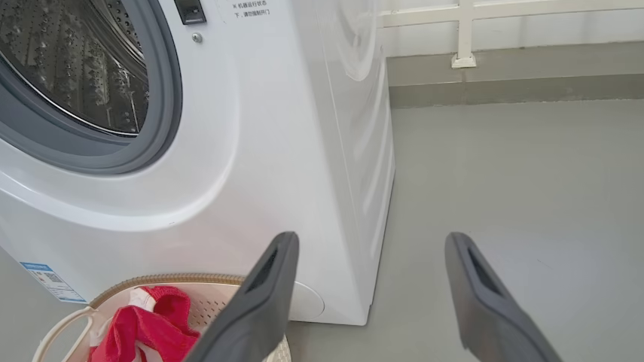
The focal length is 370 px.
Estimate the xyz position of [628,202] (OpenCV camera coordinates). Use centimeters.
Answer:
(58.1, 4.2, 64.4)

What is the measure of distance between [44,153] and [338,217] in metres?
0.385

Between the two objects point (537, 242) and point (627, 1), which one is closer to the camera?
point (537, 242)

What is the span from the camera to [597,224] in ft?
2.040

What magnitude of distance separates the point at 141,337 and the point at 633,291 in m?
0.684

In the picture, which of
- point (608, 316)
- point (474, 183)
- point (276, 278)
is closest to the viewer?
point (276, 278)

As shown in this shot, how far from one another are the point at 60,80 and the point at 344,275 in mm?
534

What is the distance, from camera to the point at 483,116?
1.007 meters

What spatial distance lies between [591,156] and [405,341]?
618 millimetres

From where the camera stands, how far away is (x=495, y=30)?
1.191 metres

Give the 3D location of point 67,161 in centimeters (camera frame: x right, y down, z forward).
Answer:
(-32.3, -2.5, 49.8)

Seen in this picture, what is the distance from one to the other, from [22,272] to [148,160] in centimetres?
65.6

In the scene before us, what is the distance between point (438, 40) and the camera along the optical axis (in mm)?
1178

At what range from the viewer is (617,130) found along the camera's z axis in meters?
0.833

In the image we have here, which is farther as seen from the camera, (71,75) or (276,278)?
(71,75)

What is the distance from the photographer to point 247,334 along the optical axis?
0.069 metres

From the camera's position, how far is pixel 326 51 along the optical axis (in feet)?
1.206

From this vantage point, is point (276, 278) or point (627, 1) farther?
point (627, 1)

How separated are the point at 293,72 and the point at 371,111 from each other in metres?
0.281

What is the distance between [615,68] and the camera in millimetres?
963

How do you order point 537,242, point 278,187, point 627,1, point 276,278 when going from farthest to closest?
point 627,1 → point 537,242 → point 278,187 → point 276,278

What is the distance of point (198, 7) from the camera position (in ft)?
1.080

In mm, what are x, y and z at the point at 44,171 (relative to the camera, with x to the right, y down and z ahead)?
(-368, -12, 523)
